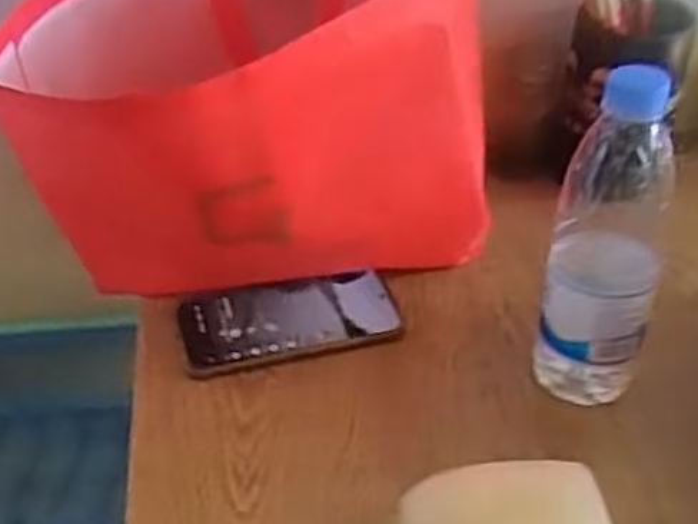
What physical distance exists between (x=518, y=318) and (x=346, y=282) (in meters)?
0.13

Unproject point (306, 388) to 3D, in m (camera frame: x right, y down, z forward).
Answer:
(-0.031, 0.090, 0.671)

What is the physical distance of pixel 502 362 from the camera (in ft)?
2.27

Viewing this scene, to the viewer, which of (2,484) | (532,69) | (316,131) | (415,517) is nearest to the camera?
(415,517)

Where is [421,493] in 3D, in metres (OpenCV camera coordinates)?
(0.039, 0.128, 0.534)

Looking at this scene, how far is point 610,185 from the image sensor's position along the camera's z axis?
0.59 metres

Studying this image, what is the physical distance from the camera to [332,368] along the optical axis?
0.69 m

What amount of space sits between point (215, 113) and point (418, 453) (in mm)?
259

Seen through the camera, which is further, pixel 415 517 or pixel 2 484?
pixel 2 484

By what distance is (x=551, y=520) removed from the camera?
0.50 m

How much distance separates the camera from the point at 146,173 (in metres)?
0.62

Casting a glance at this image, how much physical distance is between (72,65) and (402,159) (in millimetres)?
316

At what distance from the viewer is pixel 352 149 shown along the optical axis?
680 millimetres

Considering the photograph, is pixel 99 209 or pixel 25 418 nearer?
pixel 99 209

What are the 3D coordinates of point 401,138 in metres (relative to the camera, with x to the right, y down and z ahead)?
(0.037, -0.090, 0.685)

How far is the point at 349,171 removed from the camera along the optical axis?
0.69 metres

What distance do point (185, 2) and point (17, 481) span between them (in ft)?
1.74

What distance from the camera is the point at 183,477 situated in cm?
60.0

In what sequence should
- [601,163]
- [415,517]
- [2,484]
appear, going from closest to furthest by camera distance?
[415,517] < [601,163] < [2,484]

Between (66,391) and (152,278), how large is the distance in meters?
0.33

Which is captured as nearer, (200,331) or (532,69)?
(200,331)

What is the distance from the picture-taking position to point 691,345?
71.5 cm

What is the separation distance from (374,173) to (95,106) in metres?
0.22
